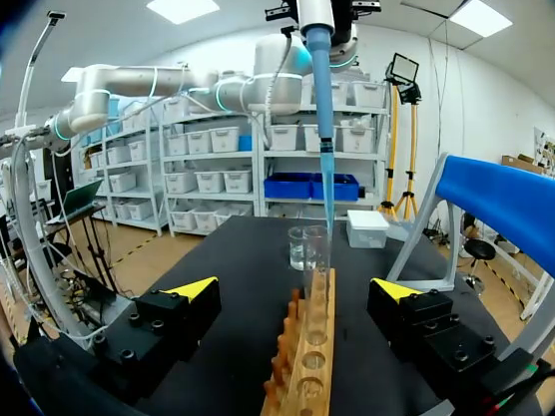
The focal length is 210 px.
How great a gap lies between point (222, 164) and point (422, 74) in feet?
8.948

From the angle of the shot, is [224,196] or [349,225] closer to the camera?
[349,225]

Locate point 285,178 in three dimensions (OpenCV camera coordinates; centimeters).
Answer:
(8.9, -32.3, 225.2)

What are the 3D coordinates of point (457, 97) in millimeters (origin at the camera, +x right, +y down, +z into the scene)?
(2232, -1429, 1635)

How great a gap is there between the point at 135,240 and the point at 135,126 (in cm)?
144.3

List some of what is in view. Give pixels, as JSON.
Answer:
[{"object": "glass test tube", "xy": [316, 272]}]

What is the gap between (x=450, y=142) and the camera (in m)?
1.847

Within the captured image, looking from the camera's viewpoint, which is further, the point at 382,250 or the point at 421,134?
the point at 421,134

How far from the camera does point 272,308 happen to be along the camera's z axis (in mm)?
338

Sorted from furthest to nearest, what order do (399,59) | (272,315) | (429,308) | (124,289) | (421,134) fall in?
(421,134) > (124,289) > (399,59) > (272,315) > (429,308)

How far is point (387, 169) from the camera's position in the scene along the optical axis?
61.77 inches

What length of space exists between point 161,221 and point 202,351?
263.9cm

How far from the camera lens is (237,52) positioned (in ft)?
6.869

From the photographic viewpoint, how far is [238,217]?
31.10 inches

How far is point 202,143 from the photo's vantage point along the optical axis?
77.10 inches

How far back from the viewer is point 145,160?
217.9 cm

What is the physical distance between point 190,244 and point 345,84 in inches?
89.03

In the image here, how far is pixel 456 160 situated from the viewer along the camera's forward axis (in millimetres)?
219
